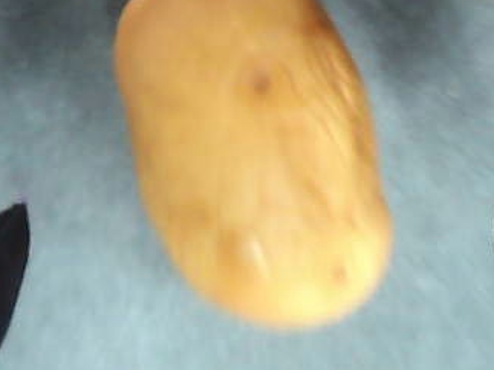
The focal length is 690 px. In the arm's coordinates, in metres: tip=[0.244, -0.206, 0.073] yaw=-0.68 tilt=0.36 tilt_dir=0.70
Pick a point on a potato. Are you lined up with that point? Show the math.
Potato: pixel (251, 132)
Going straight down, the gripper lands at: (261, 215)
Gap right in the image ≈ -0.001 m
Gap up in the image ≈ 0.017 m
Image right, in the arm's axes = (cos(yaw), sin(yaw)) = (cos(-0.68), sin(-0.68)) = (0.778, -0.629)
Image up, in the arm's axes = (-sin(yaw), cos(yaw)) = (0.629, 0.778)
Move = gap right · image right + gap up · image up = -0.001 · (0.778, -0.629) + 0.017 · (0.629, 0.778) = (0.010, 0.014) m
Goal = tip + move = (0.244, -0.206) + (0.010, 0.014) = (0.254, -0.192) m
Distance to move = √(0.010² + 0.014²) = 0.017 m
Lined up (within 0.02 m)? 0.017 < 0.02, so yes
